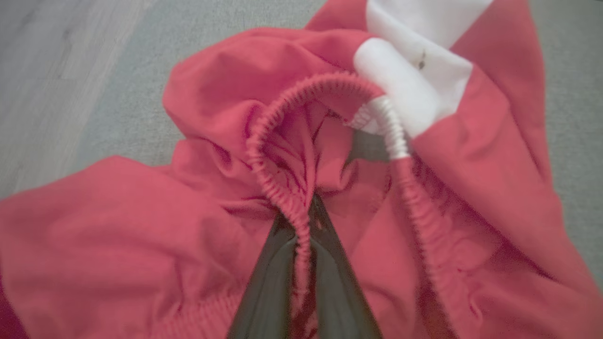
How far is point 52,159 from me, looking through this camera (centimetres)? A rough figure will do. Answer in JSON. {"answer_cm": 52}
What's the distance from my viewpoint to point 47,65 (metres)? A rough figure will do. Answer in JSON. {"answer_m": 0.61}
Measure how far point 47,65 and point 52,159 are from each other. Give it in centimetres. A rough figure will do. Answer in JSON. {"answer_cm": 31}
